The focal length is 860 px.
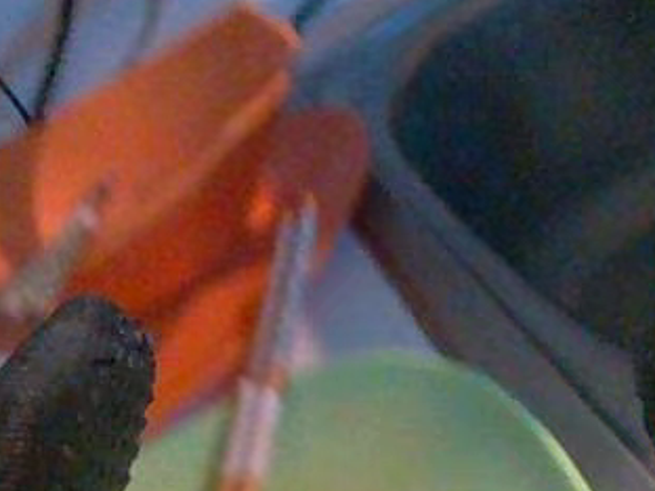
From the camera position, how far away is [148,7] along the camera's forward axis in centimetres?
49.6

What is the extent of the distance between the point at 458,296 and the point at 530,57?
23.0 centimetres

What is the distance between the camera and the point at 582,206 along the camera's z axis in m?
0.498

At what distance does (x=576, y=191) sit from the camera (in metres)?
0.495

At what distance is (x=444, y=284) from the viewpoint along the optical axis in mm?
280

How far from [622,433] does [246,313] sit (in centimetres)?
14.9

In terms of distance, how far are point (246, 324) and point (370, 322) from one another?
4.9 cm

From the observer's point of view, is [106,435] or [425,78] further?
[425,78]

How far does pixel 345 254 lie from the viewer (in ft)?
1.041

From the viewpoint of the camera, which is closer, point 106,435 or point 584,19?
point 106,435

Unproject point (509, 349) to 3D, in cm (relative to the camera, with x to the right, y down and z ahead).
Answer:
(5.1, 3.0, 24.1)

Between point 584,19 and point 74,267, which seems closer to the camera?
point 74,267

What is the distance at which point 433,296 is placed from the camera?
0.908 feet

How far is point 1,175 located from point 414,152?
0.197 m

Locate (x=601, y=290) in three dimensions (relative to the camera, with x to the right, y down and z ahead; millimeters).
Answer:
(153, 26, 479)

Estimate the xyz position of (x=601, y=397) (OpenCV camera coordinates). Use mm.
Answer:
(68, 38, 212)

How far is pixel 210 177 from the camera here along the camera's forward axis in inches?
11.19

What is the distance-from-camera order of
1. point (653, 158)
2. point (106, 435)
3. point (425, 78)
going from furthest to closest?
point (653, 158) > point (425, 78) > point (106, 435)

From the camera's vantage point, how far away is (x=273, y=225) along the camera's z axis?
350 millimetres

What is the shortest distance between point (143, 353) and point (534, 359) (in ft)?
0.512

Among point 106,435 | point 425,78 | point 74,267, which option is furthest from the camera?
point 425,78

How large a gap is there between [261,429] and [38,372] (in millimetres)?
155

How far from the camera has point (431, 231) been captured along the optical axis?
0.307 m
